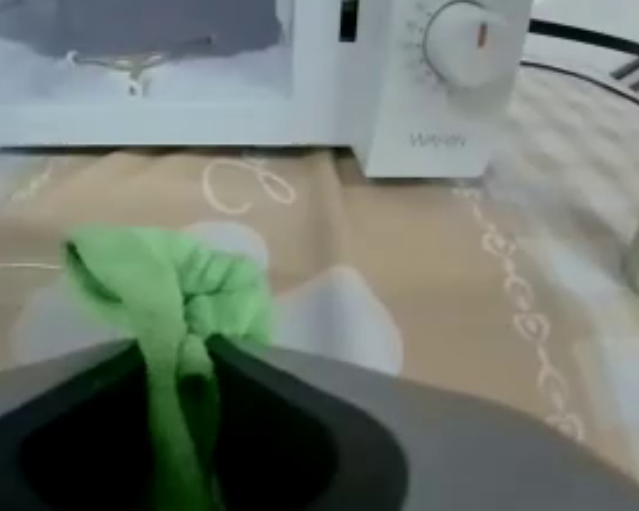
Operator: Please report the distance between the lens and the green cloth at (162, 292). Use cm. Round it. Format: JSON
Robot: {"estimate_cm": 10}
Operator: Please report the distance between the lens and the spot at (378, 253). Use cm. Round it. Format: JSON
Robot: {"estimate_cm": 19}
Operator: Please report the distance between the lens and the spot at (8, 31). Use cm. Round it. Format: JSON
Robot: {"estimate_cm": 21}
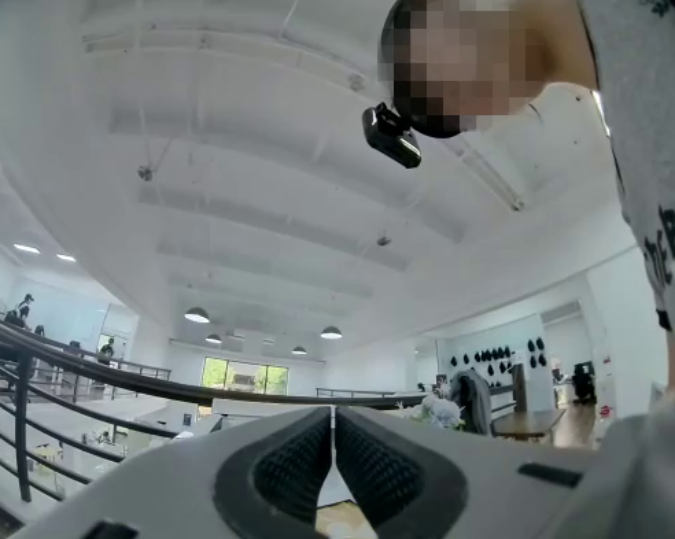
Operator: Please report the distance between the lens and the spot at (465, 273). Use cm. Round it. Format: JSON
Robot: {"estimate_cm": 341}
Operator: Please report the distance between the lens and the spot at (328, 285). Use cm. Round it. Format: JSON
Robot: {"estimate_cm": 501}
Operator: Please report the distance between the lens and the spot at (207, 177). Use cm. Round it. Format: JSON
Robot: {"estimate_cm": 273}
